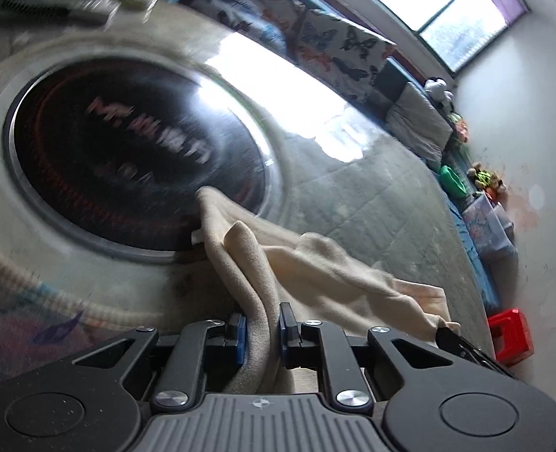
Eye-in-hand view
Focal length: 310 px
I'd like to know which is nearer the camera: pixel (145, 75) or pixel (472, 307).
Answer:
pixel (145, 75)
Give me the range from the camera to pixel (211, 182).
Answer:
0.244 meters
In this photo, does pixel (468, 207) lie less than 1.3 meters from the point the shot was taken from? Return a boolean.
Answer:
false
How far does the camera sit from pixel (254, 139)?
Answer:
0.313 meters
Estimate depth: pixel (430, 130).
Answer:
2.070 meters
